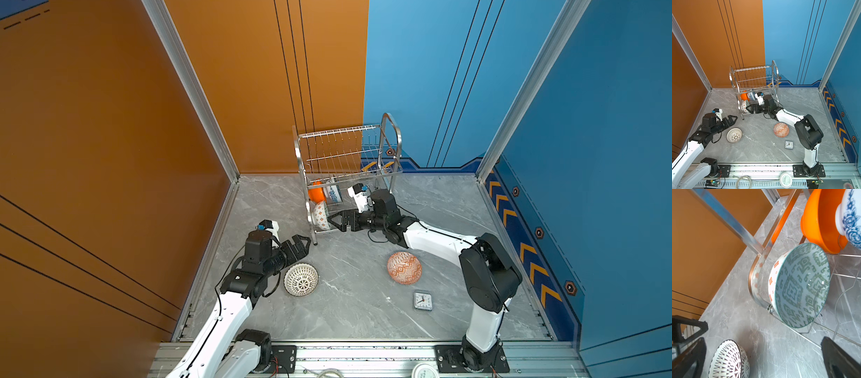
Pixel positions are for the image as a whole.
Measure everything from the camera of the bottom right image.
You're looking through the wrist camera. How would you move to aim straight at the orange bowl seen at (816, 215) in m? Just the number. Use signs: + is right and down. (0.078, -0.086)
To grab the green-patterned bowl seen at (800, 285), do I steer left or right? right
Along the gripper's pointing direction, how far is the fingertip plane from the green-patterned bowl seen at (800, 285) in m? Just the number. 0.131
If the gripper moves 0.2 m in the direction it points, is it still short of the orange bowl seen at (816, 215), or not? no
